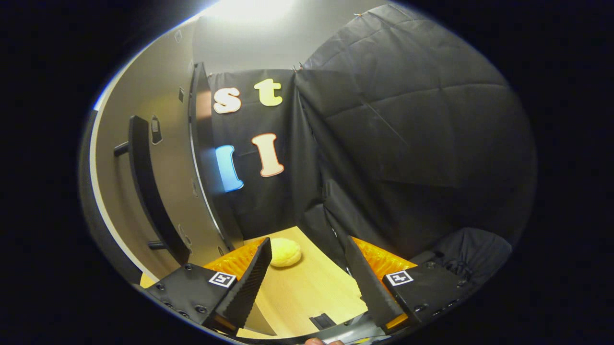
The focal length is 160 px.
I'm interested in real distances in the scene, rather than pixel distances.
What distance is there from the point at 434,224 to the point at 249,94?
1.22m

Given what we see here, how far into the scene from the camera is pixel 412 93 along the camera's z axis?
313 millimetres

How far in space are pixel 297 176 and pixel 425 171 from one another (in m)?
0.70

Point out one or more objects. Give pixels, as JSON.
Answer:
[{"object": "long dark handle", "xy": [147, 187]}]

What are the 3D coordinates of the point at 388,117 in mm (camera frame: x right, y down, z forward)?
(268, -223, 427)

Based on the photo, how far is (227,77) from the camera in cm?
69.1

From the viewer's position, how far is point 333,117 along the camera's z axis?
2.152ft

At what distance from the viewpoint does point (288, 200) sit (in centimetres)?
94.4

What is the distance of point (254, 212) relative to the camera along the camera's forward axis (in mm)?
857

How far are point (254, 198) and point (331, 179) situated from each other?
0.46 meters

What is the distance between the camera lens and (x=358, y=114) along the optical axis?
21.21 inches

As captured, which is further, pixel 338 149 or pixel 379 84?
pixel 338 149

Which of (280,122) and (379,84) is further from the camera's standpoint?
(280,122)

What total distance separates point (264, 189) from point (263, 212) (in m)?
0.16

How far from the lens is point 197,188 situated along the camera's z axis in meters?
0.29

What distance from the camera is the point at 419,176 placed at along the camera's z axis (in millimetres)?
409

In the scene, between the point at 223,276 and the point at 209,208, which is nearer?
the point at 223,276

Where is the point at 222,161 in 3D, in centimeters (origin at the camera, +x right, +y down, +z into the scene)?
(-46.2, -8.9, 73.2)
